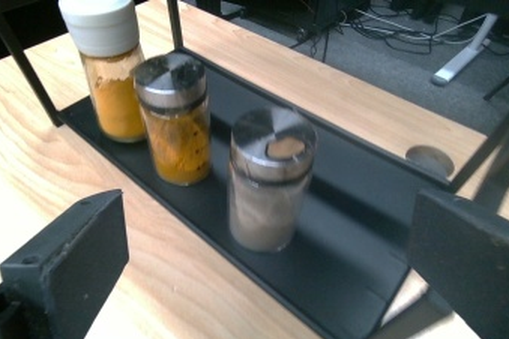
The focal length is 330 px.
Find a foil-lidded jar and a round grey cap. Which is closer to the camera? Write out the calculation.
Foil-lidded jar: pixel (170, 83), depth ≈ 24.9 cm
Round grey cap: pixel (274, 137), depth ≈ 21.2 cm
Compare the depths: 21.2 < 24.9
Closer to the camera: round grey cap
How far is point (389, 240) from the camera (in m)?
0.283
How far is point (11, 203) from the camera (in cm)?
32.3
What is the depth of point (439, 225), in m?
0.082
